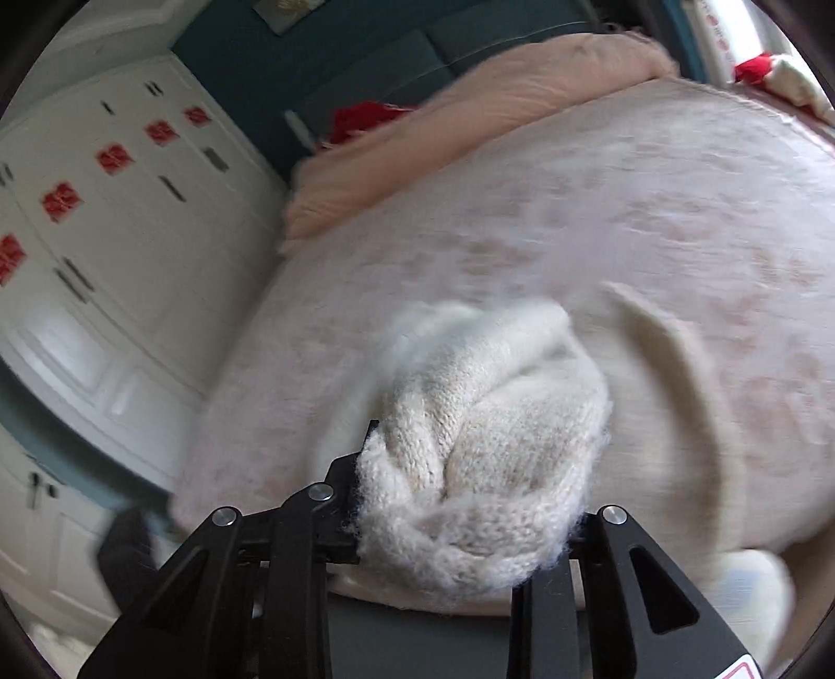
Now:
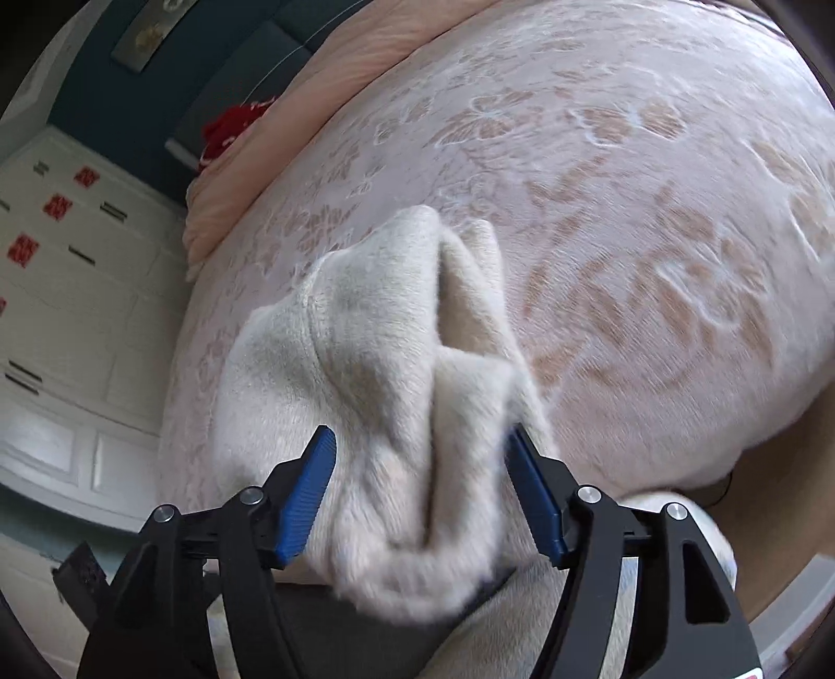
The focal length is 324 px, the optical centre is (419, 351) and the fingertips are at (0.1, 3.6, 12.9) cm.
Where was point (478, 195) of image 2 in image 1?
[672, 293]
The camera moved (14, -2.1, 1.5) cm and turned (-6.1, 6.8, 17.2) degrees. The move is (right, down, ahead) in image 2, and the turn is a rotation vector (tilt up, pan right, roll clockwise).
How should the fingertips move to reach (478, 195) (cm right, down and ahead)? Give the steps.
In image 1: (672, 293)
Lens distortion: too large to triangulate
Depth by eye ≈ 24.4 cm
Right of the camera ≈ 4.9 cm
Down from the camera ≈ -13.0 cm
Offset = (right, down, depth) - fingertips = (4.9, -13.0, 24.4) - (0.1, 3.6, 12.9) = (4.8, -16.6, 11.5) cm
Would the fingertips close on that exact spot? no
